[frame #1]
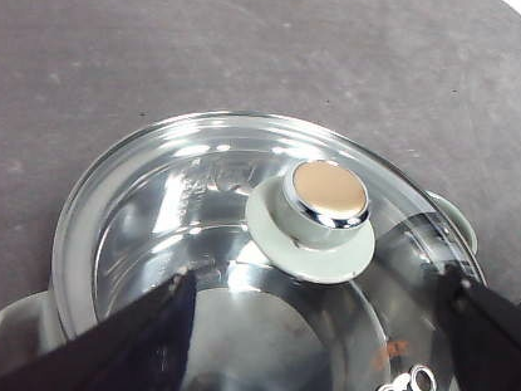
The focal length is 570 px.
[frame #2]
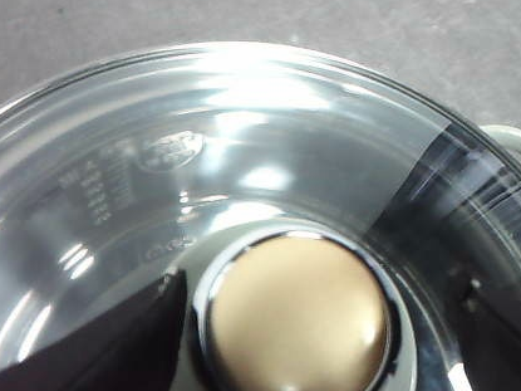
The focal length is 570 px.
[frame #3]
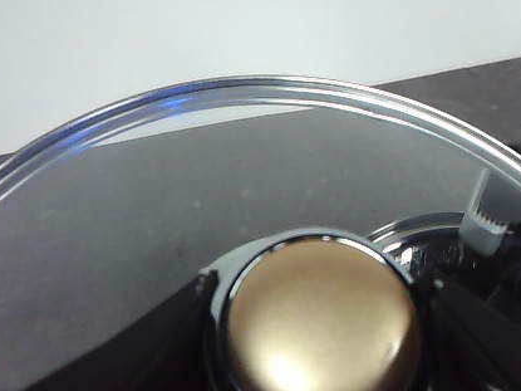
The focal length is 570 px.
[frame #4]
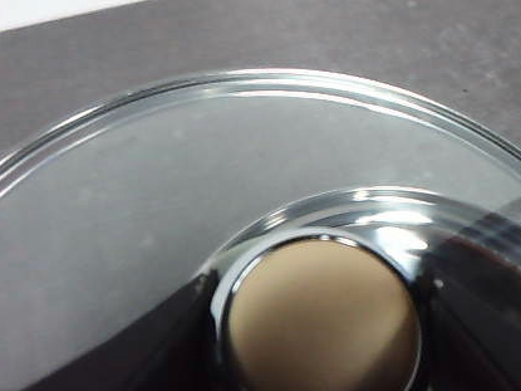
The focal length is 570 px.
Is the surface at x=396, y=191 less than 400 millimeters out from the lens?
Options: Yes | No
Yes
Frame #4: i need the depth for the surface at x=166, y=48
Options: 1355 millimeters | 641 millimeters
641 millimeters
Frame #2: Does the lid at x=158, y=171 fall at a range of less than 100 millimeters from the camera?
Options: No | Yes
No
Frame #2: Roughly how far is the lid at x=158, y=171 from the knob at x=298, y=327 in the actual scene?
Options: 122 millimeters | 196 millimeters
122 millimeters
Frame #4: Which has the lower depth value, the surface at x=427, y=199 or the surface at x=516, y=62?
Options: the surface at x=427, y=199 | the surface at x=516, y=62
the surface at x=427, y=199
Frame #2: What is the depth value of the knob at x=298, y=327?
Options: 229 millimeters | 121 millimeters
121 millimeters
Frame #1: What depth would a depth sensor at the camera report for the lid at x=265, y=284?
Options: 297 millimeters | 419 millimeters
419 millimeters
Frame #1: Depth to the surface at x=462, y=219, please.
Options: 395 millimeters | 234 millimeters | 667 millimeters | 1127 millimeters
395 millimeters
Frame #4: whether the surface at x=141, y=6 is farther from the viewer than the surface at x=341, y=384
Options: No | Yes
Yes
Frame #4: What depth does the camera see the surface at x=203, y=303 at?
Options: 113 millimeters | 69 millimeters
113 millimeters
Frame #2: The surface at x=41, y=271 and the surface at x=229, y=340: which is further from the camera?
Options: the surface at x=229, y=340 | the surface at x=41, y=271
the surface at x=41, y=271
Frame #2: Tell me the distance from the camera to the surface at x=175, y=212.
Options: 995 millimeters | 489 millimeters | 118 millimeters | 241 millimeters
241 millimeters
